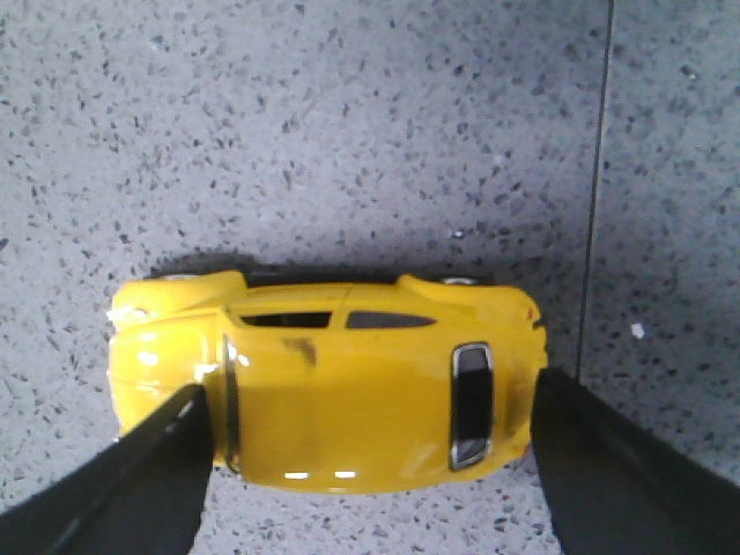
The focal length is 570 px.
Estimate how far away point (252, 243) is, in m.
0.147
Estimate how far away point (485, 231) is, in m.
0.143
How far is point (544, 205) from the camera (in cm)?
14.2
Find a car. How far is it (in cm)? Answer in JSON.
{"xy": [345, 386], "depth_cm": 10.9}
